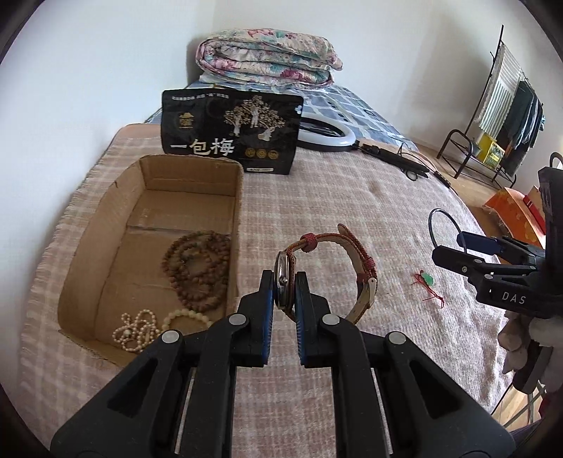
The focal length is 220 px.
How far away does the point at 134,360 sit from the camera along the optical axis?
51 mm

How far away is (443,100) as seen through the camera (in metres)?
1.40

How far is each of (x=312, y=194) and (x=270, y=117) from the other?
148 mm

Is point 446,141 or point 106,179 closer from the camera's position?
point 106,179

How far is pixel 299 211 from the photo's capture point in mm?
333

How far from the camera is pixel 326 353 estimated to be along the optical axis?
0.07 meters

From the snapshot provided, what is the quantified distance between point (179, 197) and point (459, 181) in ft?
6.88

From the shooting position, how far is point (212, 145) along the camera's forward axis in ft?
1.11

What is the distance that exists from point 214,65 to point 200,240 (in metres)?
0.98

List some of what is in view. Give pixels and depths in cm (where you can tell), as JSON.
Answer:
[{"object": "wristwatch", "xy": [283, 280], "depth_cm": 11.5}, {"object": "black snack bag", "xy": [229, 130], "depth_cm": 33.0}, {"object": "folded floral quilt", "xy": [267, 56], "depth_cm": 84.2}, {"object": "cardboard box", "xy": [186, 210], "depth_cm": 28.6}, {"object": "clothes rack", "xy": [507, 116]}]

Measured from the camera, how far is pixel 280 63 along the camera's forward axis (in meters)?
0.89

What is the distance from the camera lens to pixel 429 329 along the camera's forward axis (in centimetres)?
22.3

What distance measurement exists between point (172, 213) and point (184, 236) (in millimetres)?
48

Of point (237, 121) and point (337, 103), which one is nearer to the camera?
point (237, 121)

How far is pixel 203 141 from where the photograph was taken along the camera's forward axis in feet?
1.08

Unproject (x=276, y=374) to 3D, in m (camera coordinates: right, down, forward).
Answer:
(-0.006, 0.150, 0.176)

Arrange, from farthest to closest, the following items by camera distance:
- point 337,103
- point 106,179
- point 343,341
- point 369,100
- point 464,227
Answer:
point 369,100, point 337,103, point 464,227, point 106,179, point 343,341

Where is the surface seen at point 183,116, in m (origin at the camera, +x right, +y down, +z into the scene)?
(-0.161, -0.173, 0.298)
